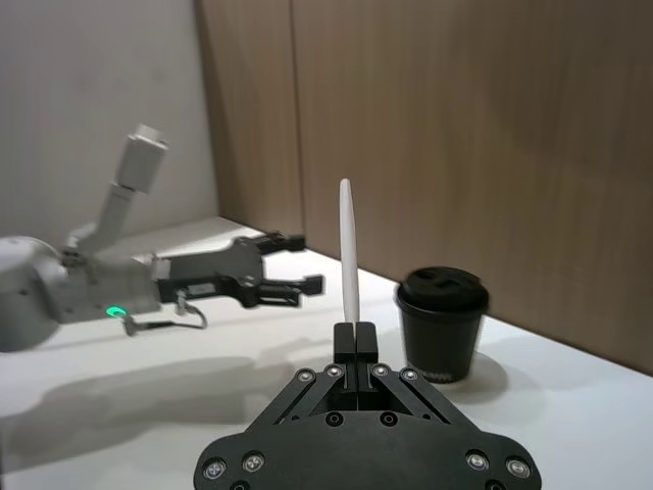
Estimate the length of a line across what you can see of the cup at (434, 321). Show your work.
True span: about 7.5 cm
Edge pixels: (400, 312), (477, 334)
Span in pixels = sqrt((477 - 400)^2 + (334 - 312)^2) = 80 px
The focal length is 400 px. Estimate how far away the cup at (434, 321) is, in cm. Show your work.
Distance = focal length * true span / span in pixels = 400 * 7.5 / 80 = 37.5 cm
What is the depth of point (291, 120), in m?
0.68
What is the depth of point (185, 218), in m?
1.00
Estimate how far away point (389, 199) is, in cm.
57.4
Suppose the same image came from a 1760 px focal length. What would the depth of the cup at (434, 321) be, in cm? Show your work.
Distance = focal length * true span / span in pixels = 1760 * 7.5 / 80 = 165.0 cm
